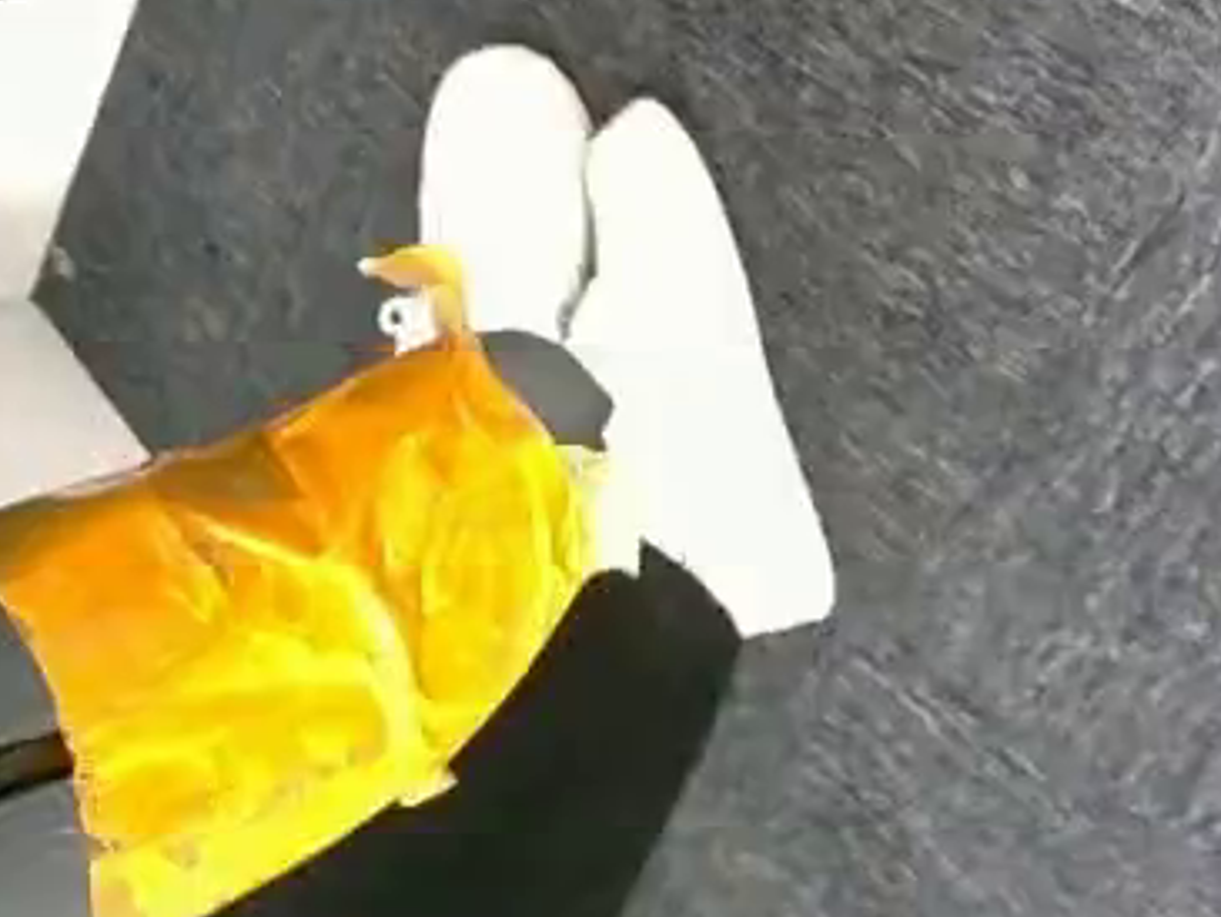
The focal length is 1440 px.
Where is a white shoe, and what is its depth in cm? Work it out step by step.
Position in the image: (667, 326)
Edges: (601, 134), (752, 634)
Span in the image = sqrt((752 - 601)^2 + (634 - 134)^2) = 522 px
Real span ≈ 25.4 cm
Depth = focal length * real span / span in the image = 1440 * 25.4 / 522 = 70.1 cm
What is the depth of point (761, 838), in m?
0.753
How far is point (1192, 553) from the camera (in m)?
0.624
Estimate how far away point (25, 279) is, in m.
1.121
